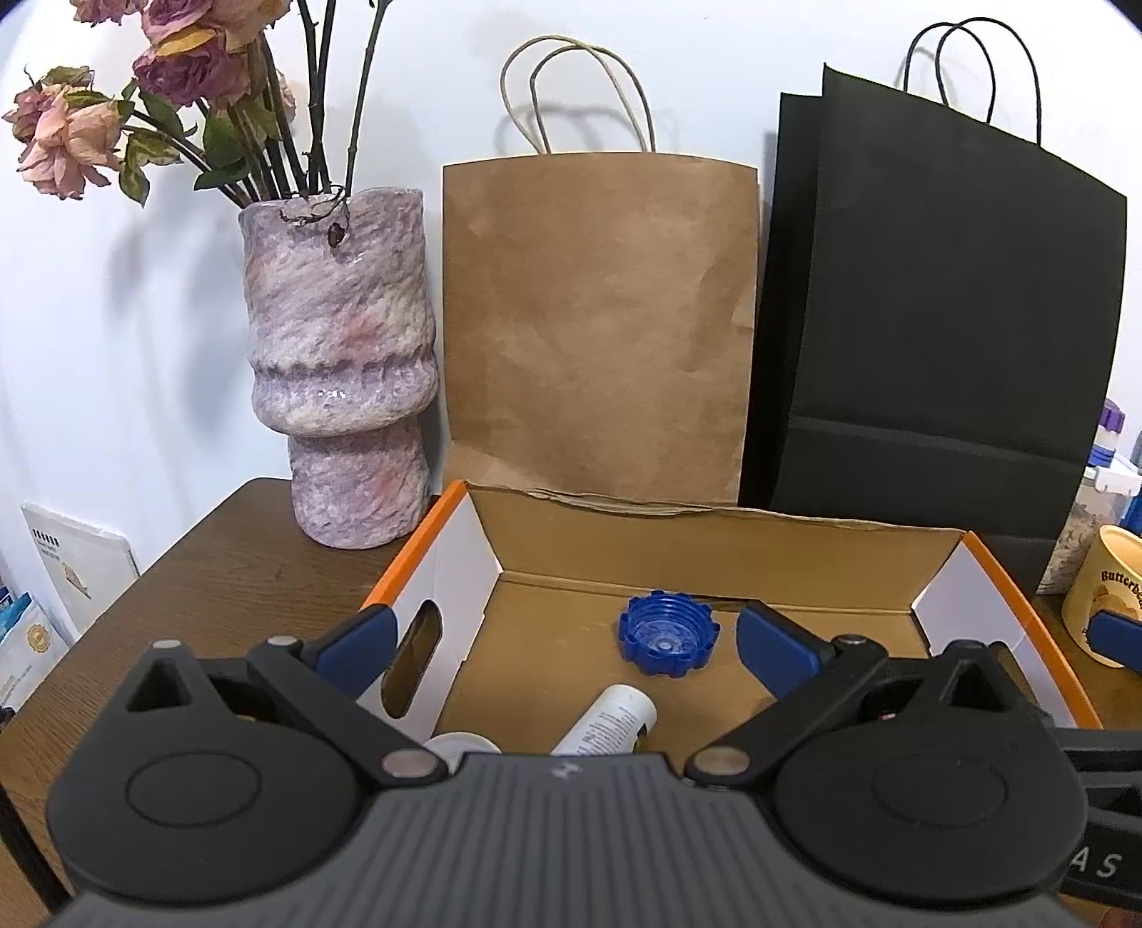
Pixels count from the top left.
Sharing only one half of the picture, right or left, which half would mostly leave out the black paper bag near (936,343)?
left
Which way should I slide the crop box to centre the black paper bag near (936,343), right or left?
right
